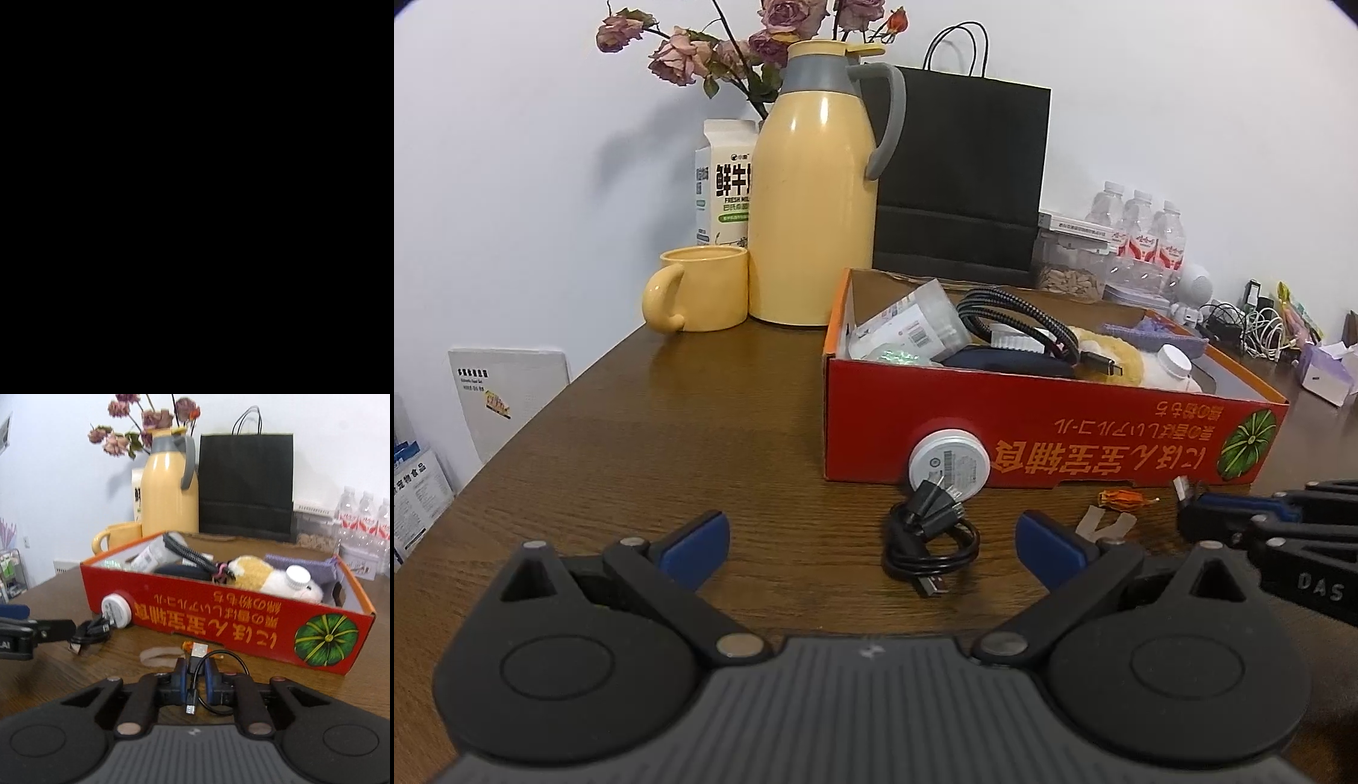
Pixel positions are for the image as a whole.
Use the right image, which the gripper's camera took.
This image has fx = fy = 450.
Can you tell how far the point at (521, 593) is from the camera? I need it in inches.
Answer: 2.6 inches
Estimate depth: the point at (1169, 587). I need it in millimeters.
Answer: 68 millimeters
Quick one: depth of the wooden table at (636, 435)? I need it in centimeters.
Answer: 26.0 centimeters
